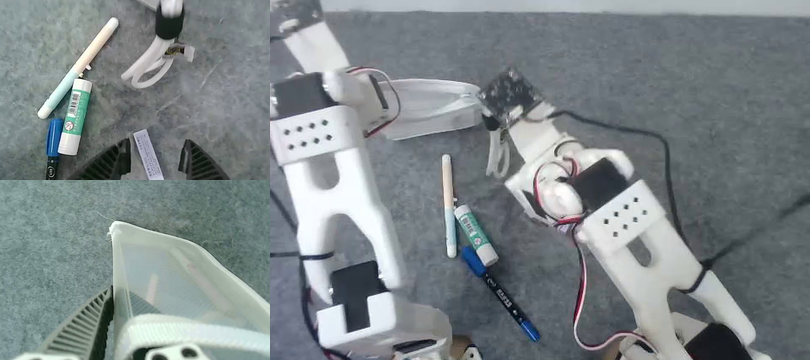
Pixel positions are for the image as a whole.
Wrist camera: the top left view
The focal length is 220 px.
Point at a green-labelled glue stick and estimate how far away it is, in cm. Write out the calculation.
Pixel: (75, 116)
Edge pixels: (66, 154), (84, 79)
Size in pixels = sqrt((84 - 66)**2 + (154 - 79)**2) = 77 px
Physical size ~ 8.5 cm
Depth = focal length * physical size / size in pixels = 220 * 8.5 / 77 = 24.3 cm
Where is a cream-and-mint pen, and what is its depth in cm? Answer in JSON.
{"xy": [80, 65], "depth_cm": 26.4}
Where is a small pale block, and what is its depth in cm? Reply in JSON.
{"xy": [148, 157], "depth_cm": 25.1}
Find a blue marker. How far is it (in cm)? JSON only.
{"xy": [52, 159], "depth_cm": 24.0}
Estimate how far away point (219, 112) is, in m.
0.27
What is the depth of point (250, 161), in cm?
25.9
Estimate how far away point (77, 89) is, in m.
0.25
